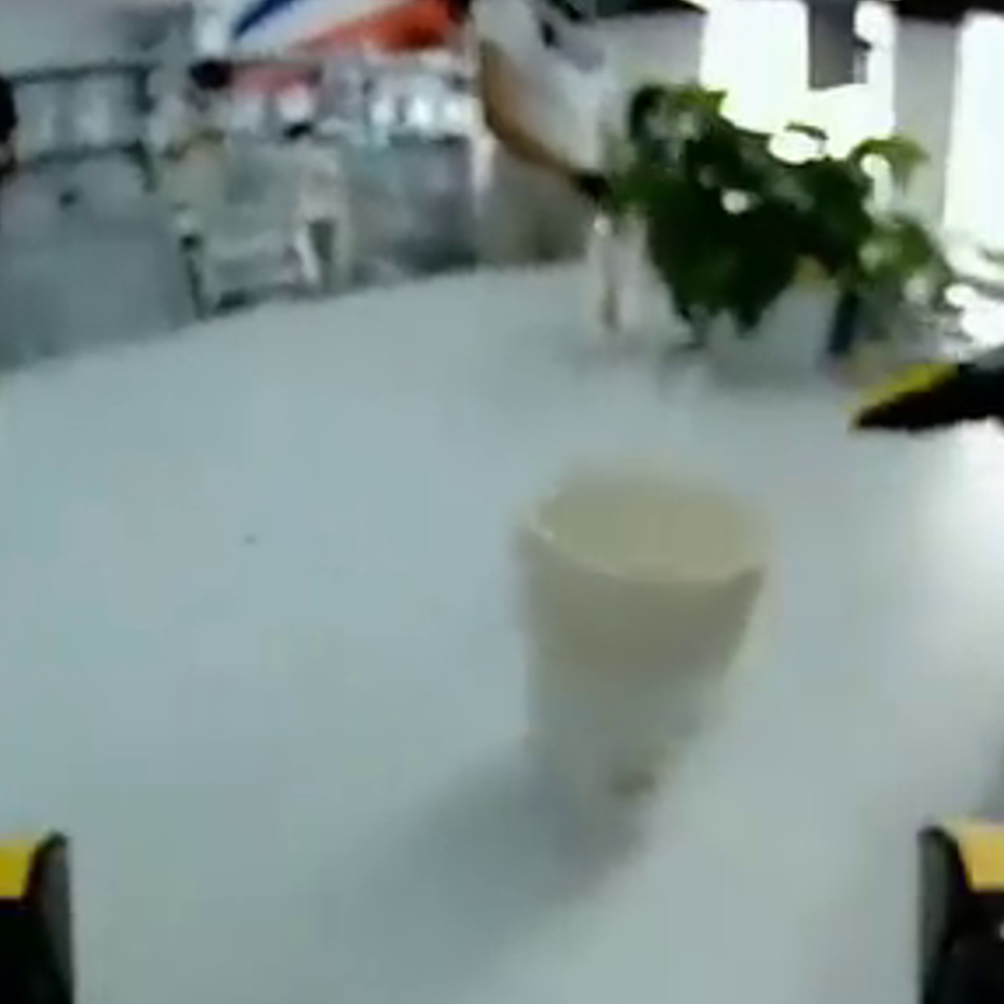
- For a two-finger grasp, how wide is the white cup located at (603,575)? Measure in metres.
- ~0.062 m
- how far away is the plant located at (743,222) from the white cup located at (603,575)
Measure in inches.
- ~23.0 in
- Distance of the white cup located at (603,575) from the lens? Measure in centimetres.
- ~18.8 cm
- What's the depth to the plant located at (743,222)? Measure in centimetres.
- ~63.8 cm
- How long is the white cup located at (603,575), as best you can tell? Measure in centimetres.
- ~10.6 cm
